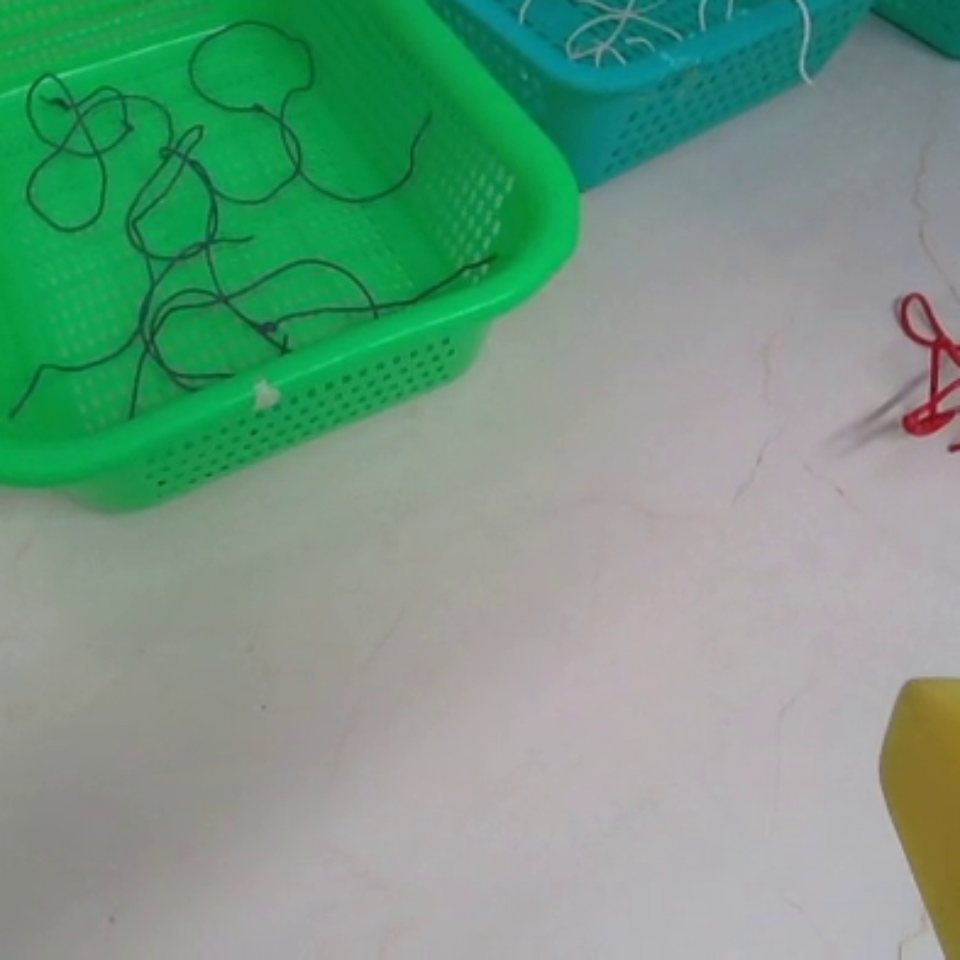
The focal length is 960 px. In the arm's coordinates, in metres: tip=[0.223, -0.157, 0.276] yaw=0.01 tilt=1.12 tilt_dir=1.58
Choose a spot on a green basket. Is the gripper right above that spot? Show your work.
Green basket: pixel (550, 252)
Where the gripper would land: below the picture
Offset right in the picture: about 0.052 m
Offset up in the picture: about 0.225 m
Picture right, in the arm's axes = (cos(yaw), sin(yaw)) = (cos(0.01), sin(0.01)) = (1.000, 0.010)
Picture up, in the arm's axes = (-sin(yaw), cos(yaw)) = (-0.010, 1.000)
Move = offset right * picture right + offset up * picture up = 0.052 * (1.000, 0.010) + 0.225 * (-0.010, 1.000) = (0.050, 0.226) m
Goal = tip + move = (0.223, -0.157) + (0.050, 0.226) = (0.273, 0.069) m
Distance to move = sqrt(0.050^2 + 0.226^2) = 0.231 m
Lined up (within 0.02 m)? 0.231 >= 0.02, so no
